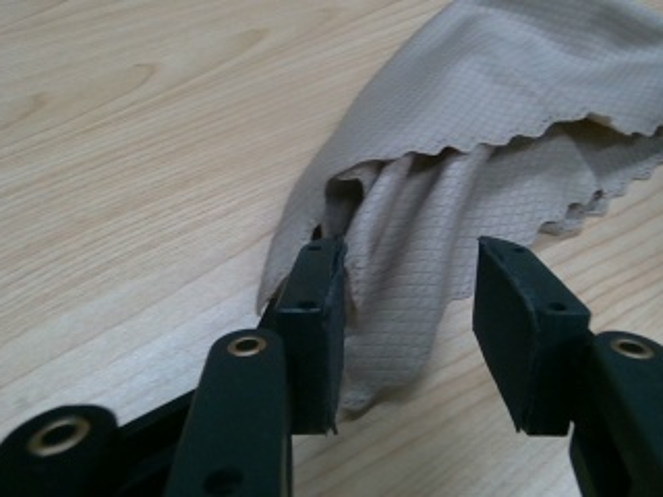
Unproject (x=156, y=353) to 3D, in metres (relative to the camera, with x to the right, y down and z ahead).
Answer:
(-0.049, 0.030, 0.131)

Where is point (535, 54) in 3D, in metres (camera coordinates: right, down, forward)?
(0.082, -0.078, 0.174)

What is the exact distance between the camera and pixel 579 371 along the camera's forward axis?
0.224ft

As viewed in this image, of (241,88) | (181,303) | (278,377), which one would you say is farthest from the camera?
(241,88)

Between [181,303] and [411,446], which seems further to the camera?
[181,303]

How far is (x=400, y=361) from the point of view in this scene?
0.104m

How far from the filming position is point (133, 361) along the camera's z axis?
0.428 ft

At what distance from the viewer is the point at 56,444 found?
57 millimetres

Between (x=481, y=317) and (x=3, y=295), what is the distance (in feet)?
0.452

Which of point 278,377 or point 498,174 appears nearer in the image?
point 278,377

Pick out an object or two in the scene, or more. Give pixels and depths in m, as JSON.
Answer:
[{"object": "cloth", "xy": [508, 94], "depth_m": 0.150}]

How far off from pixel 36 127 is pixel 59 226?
0.048 metres

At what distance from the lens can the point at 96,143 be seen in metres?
0.171

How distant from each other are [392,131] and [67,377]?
0.113 m

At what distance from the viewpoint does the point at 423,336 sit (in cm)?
10.4

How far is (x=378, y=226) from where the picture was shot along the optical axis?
0.118 metres

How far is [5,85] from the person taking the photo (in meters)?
0.186

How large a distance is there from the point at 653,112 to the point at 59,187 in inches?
8.62
